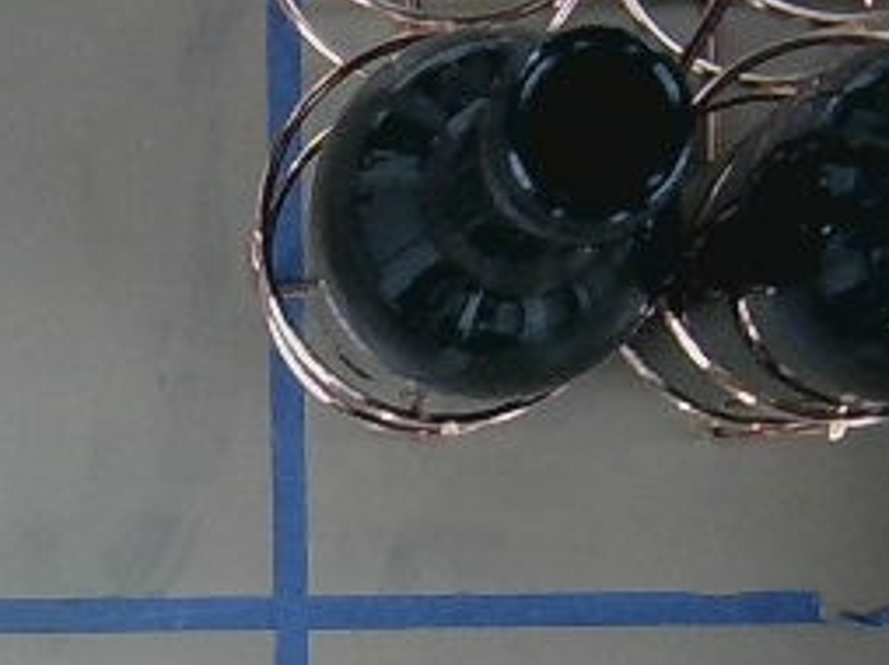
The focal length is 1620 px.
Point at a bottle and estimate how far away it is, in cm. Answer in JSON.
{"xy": [502, 173], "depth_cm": 21.7}
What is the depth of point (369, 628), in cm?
47.1
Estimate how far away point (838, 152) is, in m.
0.303
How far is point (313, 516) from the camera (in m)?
0.470
